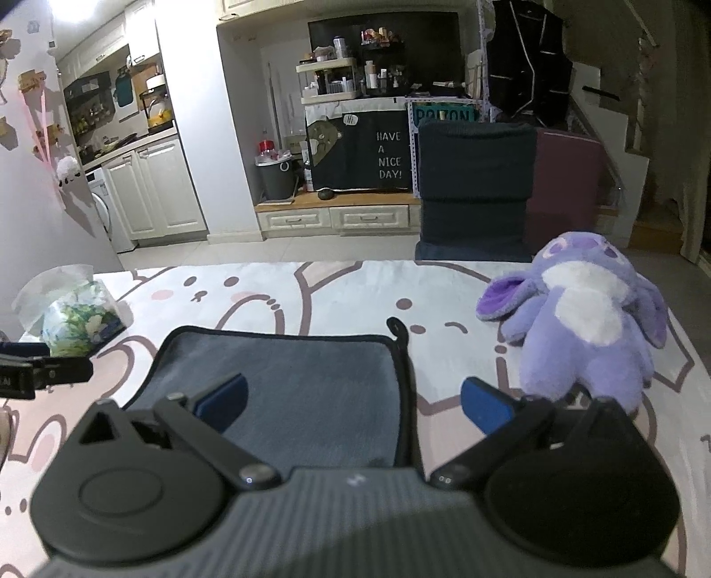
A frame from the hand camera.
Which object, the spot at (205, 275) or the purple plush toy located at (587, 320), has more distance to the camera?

the spot at (205, 275)

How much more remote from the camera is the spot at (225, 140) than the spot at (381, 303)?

about 53.9 inches

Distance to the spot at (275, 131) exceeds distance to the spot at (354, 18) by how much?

about 23.4 inches

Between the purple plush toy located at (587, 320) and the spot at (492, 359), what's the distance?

about 4.3 inches

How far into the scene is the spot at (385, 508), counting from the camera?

about 1.9 inches

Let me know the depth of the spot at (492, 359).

about 12.7 inches

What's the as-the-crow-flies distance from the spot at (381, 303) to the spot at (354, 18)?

about 83.5 inches

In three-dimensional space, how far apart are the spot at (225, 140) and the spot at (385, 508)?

about 85.7 inches

